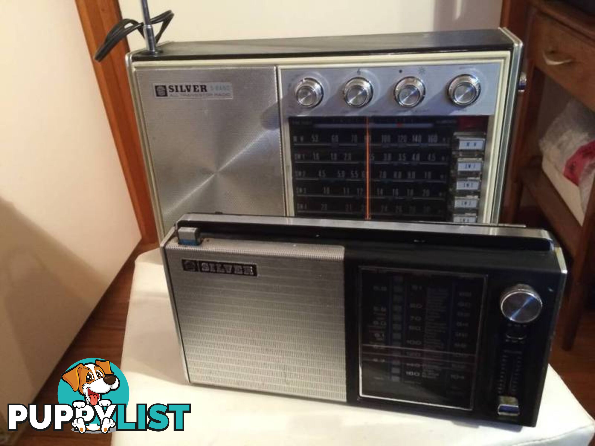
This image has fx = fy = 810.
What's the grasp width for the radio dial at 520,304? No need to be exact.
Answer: 1 inch
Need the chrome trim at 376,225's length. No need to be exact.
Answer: 10 inches
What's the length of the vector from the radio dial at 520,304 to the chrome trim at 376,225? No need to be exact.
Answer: 4 inches
